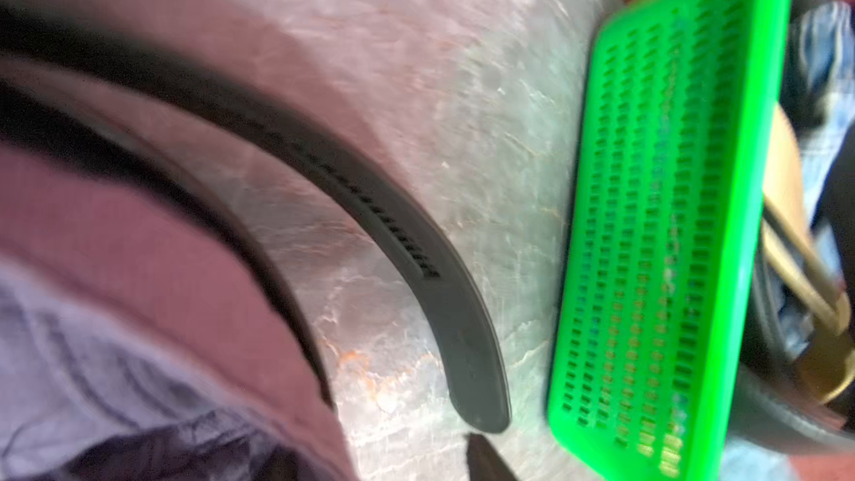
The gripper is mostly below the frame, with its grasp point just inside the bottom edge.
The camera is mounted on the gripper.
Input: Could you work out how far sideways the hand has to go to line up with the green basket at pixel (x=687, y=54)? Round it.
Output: Right: 16 centimetres
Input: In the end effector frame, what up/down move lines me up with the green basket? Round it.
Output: Up: 11 centimetres
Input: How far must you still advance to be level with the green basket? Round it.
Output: Approx. 14 centimetres
